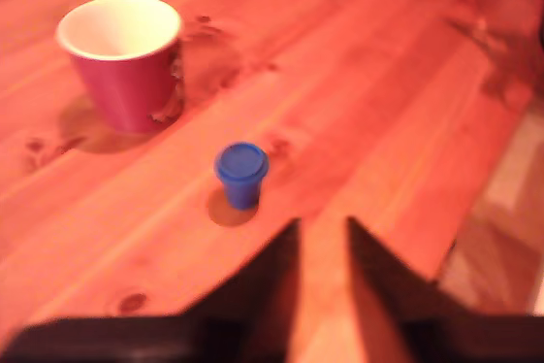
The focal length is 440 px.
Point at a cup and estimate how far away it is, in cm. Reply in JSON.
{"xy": [122, 62], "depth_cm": 29.4}
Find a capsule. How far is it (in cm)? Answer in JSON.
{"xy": [240, 173], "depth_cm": 28.6}
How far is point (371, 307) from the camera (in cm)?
9.1
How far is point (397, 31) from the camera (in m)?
0.492
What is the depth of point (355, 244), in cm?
11.0
